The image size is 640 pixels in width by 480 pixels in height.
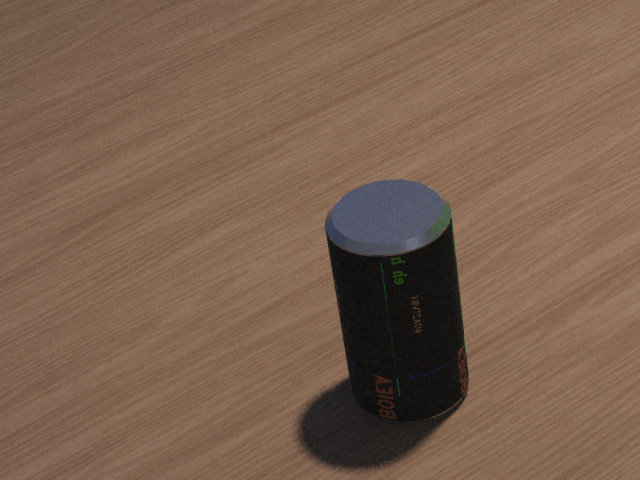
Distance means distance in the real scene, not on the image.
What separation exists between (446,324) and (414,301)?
30 mm

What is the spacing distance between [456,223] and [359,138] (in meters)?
0.13

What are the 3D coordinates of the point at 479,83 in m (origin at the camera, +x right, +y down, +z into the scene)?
(0.116, -0.114, 1.156)

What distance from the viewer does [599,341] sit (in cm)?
90.6

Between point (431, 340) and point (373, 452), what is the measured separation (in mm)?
71

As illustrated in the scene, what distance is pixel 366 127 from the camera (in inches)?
44.39

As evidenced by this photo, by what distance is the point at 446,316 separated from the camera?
83.7 cm

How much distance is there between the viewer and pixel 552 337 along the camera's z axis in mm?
914

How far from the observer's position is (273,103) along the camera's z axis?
46.16 inches

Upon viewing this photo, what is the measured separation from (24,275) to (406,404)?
12.00 inches

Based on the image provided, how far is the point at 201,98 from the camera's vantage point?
1.19 m

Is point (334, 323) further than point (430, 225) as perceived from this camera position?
Yes

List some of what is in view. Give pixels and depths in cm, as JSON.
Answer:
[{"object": "can", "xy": [398, 299], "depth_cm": 81.7}]

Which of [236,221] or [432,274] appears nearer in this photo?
[432,274]

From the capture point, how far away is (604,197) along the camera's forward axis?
101.9 cm

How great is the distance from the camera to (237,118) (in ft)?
3.81

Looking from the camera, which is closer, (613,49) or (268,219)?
(268,219)

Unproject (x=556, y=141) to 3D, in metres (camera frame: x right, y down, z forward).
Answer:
(0.161, -0.067, 1.080)
